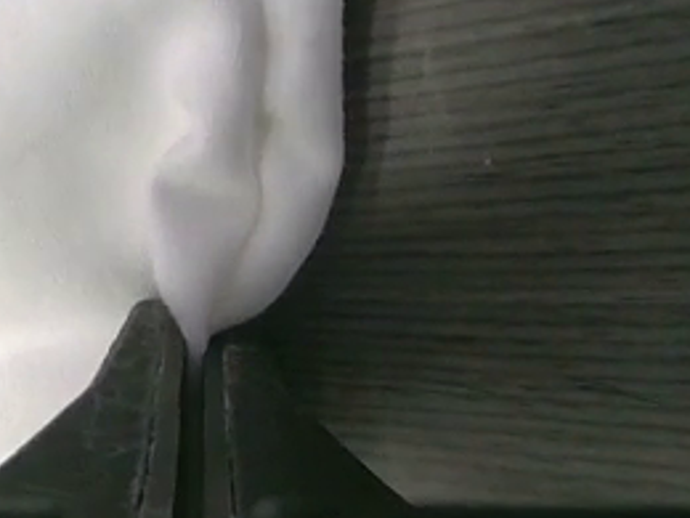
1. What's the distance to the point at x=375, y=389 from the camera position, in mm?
142 millimetres
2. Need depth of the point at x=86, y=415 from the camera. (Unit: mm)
100 millimetres
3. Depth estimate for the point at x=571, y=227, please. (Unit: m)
0.121 metres
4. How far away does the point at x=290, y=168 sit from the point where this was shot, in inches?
5.1 inches
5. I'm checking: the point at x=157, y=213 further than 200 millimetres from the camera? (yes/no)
no
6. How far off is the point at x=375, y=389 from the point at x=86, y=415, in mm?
51 millimetres
